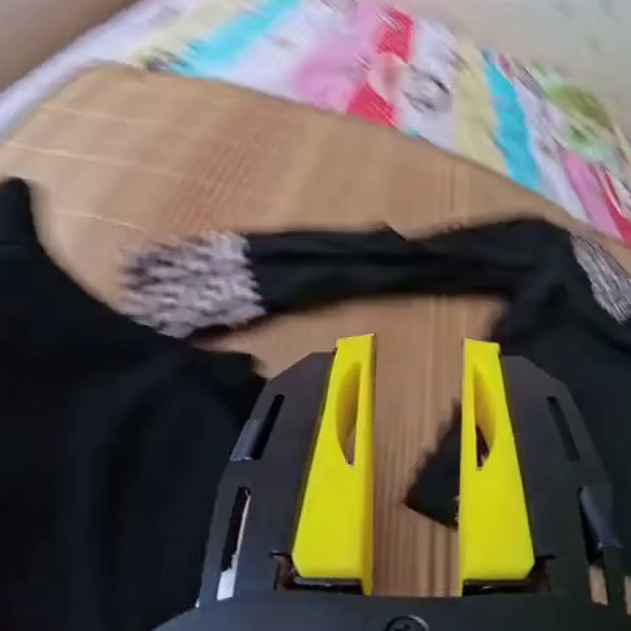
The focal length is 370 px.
Please give distance of the surface at 302,120 from the surface at 528,75. 97.2 centimeters
Tell me if the surface at 549,220 is beyond 90 centimeters from the camera. Reply YES or NO. NO
Estimate how far from the lens the surface at 597,73 is. 90.6 centimeters
the camera and the surface at 208,63 less than 100 centimeters apart? Reply YES or NO. YES
Of the surface at 481,18 and the surface at 302,120, which one is farther from the camera? The surface at 481,18
Compute the depth of the surface at 528,75 in camera coordinates. 97.2 centimeters
